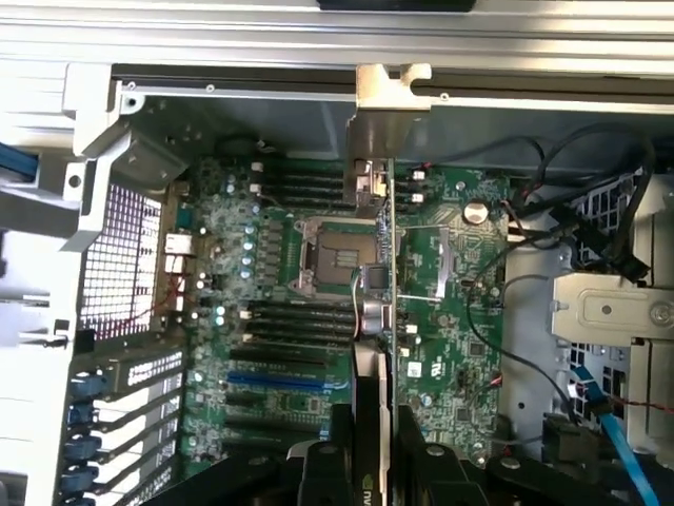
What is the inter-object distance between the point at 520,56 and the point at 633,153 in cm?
16.2

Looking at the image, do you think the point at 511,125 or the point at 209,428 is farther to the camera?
the point at 209,428

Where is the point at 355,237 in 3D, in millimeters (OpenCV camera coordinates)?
(18, -19, 383)

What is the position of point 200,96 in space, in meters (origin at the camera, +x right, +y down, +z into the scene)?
(-0.081, -0.097, 0.248)

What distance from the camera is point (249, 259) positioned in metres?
0.384

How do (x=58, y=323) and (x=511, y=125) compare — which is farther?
(x=511, y=125)

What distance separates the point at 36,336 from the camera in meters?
0.393

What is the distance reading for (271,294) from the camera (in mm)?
387

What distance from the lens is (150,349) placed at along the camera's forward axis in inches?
13.28

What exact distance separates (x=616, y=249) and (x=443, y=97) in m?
0.165

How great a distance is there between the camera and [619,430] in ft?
0.823

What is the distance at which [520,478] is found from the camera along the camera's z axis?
0.092m

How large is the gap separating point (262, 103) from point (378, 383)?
193mm

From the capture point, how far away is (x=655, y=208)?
0.938 ft

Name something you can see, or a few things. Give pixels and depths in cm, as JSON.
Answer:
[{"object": "case wall", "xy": [264, 105], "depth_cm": 26.0}, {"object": "CPU socket", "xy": [337, 254], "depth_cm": 38.3}, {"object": "motherboard", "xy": [453, 306], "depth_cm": 37.1}, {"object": "gpu", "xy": [369, 405], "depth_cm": 12.7}]

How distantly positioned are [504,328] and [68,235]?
435mm

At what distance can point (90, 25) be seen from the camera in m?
0.447

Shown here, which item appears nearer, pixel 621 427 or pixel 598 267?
pixel 621 427
